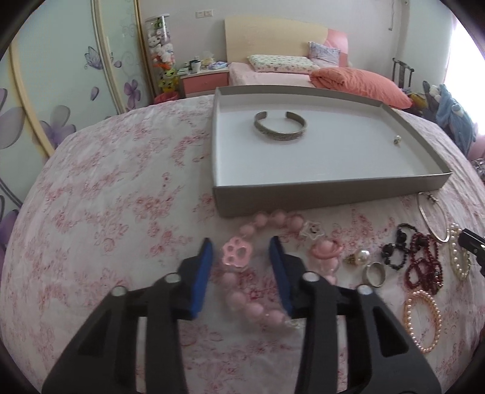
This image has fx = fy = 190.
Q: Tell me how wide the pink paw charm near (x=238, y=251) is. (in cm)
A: The pink paw charm near (x=238, y=251): about 1.9 cm.
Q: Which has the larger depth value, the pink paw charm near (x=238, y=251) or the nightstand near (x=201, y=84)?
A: The nightstand is further away.
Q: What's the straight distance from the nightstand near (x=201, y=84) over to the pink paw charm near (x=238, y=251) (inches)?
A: Looks like 73.2 in.
